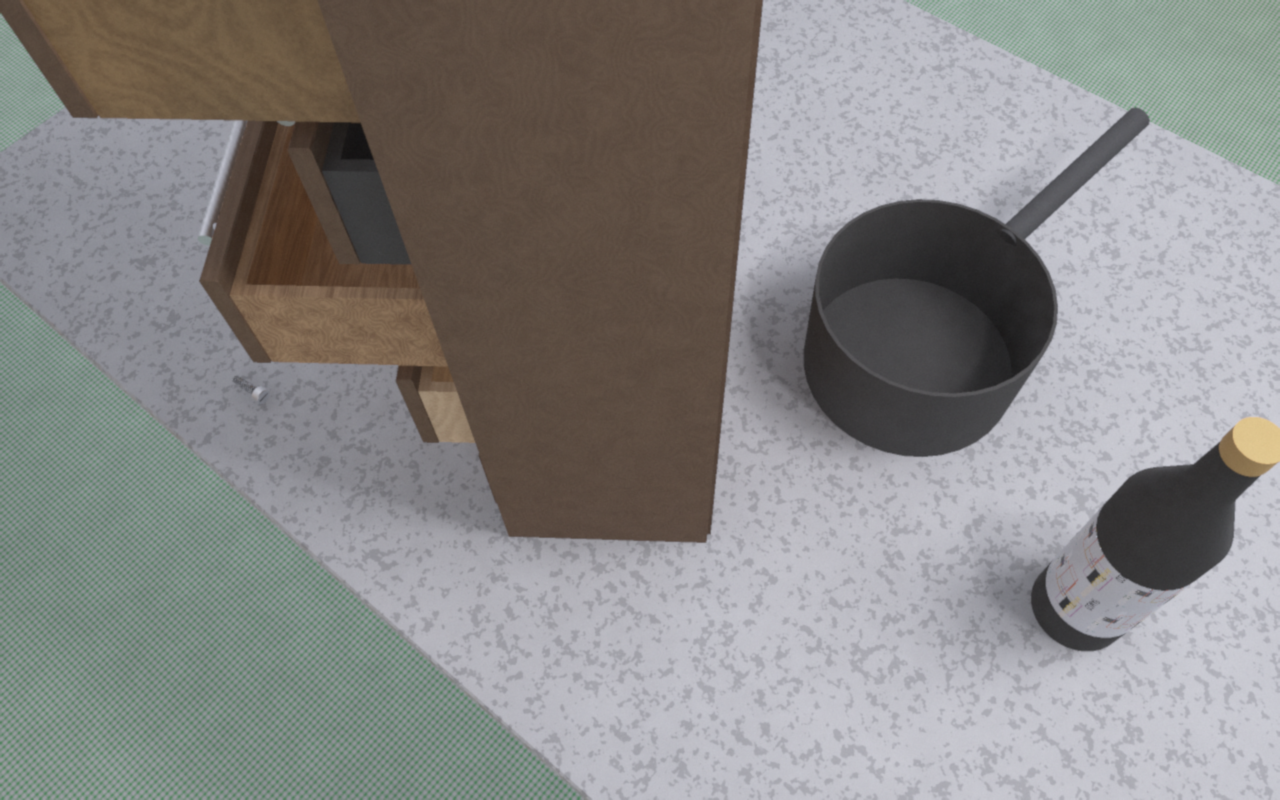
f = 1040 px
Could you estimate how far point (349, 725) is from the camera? Looks like 155.6cm.
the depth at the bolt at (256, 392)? The depth is 95.5cm.
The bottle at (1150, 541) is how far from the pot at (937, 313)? That's roughly 36.7cm.
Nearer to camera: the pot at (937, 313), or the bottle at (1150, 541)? I'd say the bottle.
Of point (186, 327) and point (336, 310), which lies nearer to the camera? Point (336, 310) sits closer.
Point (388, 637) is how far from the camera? Maybe 162.0cm.
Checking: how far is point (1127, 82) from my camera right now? That's 215.4cm.
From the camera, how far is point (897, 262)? I'd say 99.2cm.
